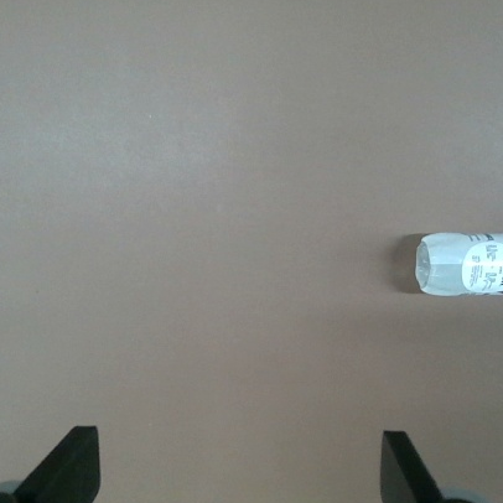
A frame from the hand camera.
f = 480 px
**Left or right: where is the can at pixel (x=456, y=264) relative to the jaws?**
Right.

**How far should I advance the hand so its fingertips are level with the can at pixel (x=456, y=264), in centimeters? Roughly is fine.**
38 cm.

